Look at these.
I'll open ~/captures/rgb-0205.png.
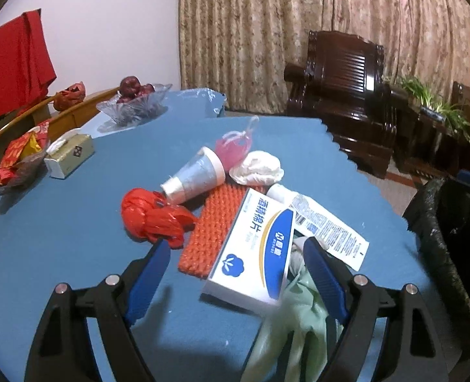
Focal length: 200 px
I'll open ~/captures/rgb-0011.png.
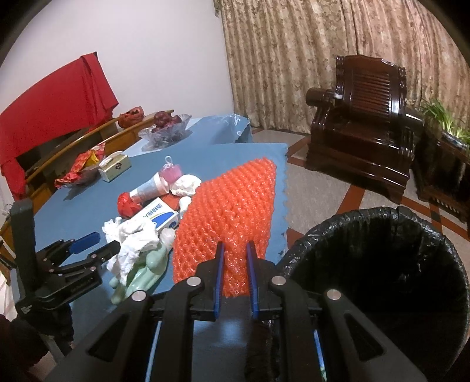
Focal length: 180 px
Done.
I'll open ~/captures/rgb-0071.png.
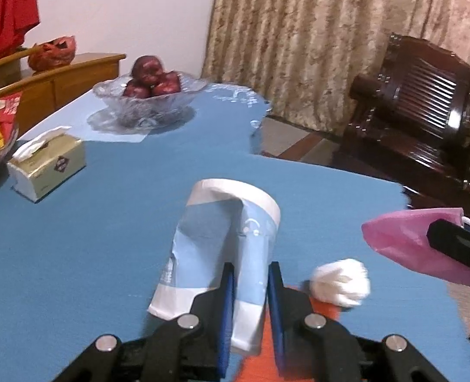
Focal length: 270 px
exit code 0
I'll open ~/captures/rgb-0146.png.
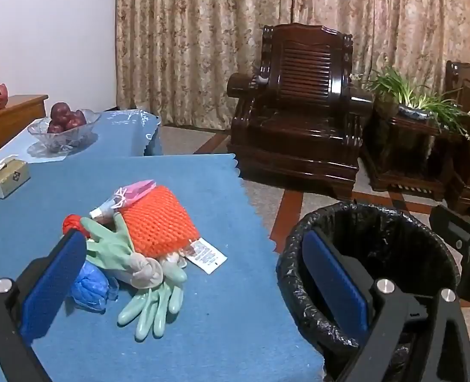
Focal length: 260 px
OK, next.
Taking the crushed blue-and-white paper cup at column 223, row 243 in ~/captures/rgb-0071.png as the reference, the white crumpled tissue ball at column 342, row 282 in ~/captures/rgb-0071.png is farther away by 0.10m.
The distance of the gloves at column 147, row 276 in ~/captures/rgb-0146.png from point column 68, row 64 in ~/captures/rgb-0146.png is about 2.24m.
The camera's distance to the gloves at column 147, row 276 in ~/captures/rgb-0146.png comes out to 0.31m.
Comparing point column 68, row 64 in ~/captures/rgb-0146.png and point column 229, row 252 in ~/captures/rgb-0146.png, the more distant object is point column 68, row 64 in ~/captures/rgb-0146.png.
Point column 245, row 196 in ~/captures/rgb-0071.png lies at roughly 0.12m from the camera.
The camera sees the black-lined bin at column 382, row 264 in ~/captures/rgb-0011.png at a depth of 0.22m.
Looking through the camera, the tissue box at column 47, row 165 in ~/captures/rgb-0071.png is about 0.32m away.
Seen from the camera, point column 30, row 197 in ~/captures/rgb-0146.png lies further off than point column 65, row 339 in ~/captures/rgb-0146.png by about 0.25m.
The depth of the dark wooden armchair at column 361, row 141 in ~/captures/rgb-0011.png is 0.90m.
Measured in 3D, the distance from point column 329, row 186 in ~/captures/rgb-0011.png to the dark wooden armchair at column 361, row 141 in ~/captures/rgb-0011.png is 0.39m.
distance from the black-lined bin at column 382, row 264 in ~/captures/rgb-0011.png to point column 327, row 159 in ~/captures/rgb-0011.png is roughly 1.10m
